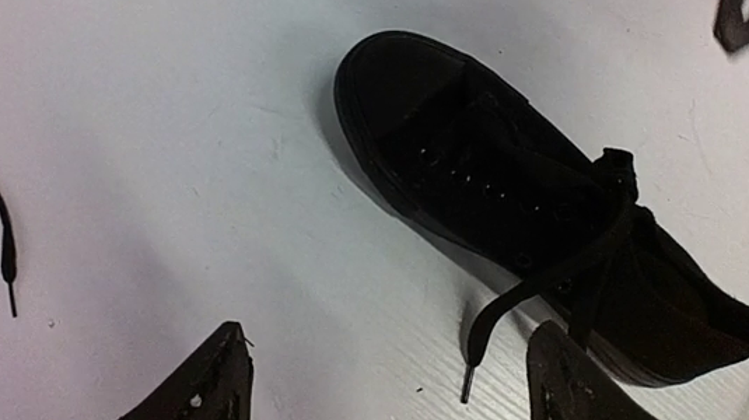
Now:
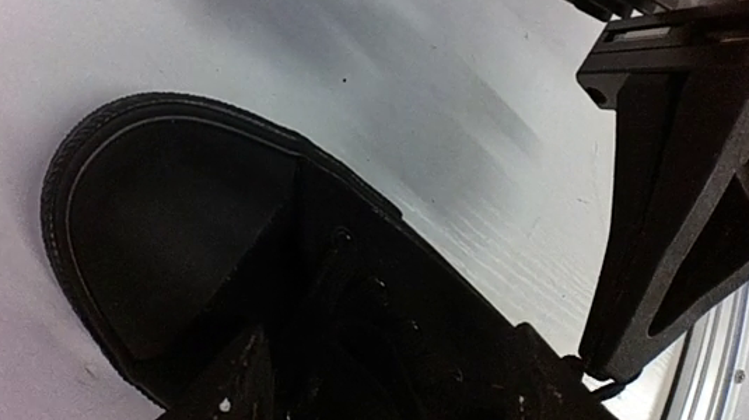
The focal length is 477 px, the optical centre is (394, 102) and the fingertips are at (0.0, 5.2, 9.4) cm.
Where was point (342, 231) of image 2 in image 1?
[490, 95]
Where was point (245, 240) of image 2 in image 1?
[436, 85]
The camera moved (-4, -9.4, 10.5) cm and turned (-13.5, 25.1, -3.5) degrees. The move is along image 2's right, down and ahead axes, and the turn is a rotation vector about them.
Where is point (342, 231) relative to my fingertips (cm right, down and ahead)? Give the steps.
In image 1: (490, 95)
Lens distortion: small
With the camera's turn undone = (490, 95) rotated by (13.5, -25.1, 3.5) degrees = (280, -23)
Parallax in y = -23 - 231 = -254 px
Pixels from centre = -23 - 102 = -125 px
Depth = (focal length * move down - pixels from centre * move ahead) / parallax = (477 * (-9.4) - (-125) * 10.5) / (-254) = (-4483.8 - (-1312.5)) / (-254) = -3171.3 / (-254) = 12.5 cm
Right of the camera = (x - centre x) * depth / focal length = (342 - 394) * 12.5 / 477 = -1.4 cm
Down from the camera = (y - centre y) * depth / focal length = (231 - 102) * 12.5 / 477 = 3.4 cm
Offset = (right, down, depth) - fingertips = (-1.4, 3.4, 12.5) - (0.0, 5.2, 9.4) = (-1.4, -1.8, 3.1) cm
Between the fingers? no
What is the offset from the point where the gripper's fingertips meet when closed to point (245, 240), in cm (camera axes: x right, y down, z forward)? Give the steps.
In image 1: (436, 85)
Lens distortion: small
With the camera's turn undone = (436, 85) rotated by (13.5, -25.1, 3.5) degrees = (221, -41)
Parallax in y = -41 - 240 = -281 px
Pixels from centre = -41 - 102 = -143 px
Depth = (focal length * move down - pixels from centre * move ahead) / parallax = (477 * (-9.4) - (-143) * 10.5) / (-281) = (-4483.8 - (-1501.5)) / (-281) = -2982.3 / (-281) = 10.6 cm
Right of the camera ~ -3.5 cm
Down from the camera ~ 3.3 cm
Offset = (right, down, depth) - fingertips = (-3.5, 3.3, 10.6) - (0.0, 5.2, 9.4) = (-3.5, -1.9, 1.2) cm
Between the fingers? no
